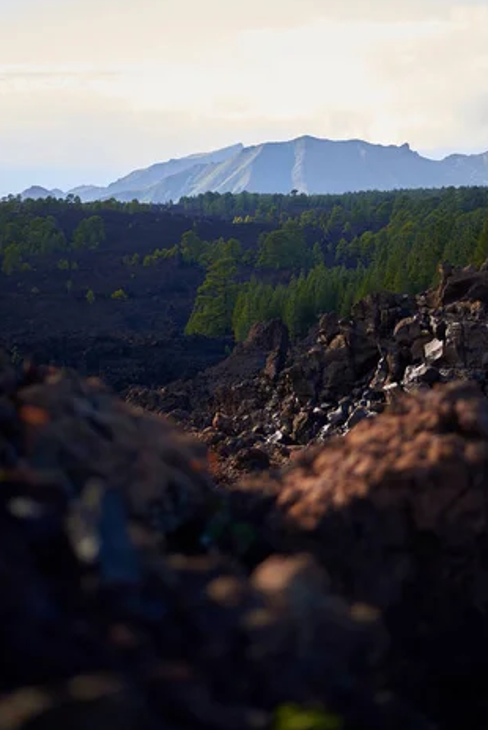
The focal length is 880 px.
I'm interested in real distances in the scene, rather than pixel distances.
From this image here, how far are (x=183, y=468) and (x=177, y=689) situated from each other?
412 cm

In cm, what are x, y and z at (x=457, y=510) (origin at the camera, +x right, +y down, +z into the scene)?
(227, 155, 939)

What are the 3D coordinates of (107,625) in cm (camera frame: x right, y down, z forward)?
(-91, 173, 595)

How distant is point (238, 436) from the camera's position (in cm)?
3883

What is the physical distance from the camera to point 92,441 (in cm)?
867

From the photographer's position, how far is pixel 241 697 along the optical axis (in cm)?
604

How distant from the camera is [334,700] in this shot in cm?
623

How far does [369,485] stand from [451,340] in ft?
73.1

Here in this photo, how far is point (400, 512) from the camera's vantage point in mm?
9307

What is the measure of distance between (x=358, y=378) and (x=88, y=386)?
2741 centimetres

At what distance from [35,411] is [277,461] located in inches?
928

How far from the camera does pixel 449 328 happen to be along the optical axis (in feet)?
103

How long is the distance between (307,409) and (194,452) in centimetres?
2637

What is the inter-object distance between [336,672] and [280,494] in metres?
3.64

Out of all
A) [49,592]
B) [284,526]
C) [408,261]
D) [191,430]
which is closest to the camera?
[49,592]

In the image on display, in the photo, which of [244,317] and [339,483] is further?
[244,317]

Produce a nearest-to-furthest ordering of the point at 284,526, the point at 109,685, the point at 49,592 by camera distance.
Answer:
the point at 109,685
the point at 49,592
the point at 284,526

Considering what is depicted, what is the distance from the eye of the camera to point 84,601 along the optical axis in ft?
19.9

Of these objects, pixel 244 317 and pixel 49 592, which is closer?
pixel 49 592

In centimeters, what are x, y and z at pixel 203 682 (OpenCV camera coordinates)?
(-26, 209, 591)

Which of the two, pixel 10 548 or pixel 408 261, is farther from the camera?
pixel 408 261

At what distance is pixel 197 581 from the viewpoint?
22.2 ft

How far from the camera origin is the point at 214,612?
6.41m
